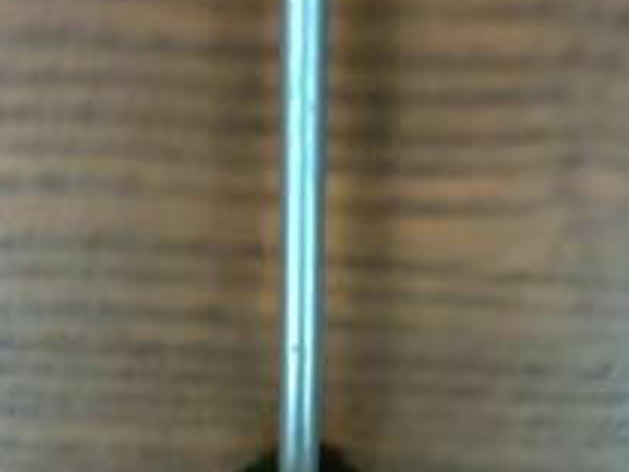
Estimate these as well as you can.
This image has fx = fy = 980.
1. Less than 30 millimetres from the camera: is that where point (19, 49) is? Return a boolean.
false
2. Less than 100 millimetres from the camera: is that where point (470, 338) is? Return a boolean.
true
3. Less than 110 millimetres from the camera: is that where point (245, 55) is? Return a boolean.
true
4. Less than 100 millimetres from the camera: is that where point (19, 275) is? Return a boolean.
true
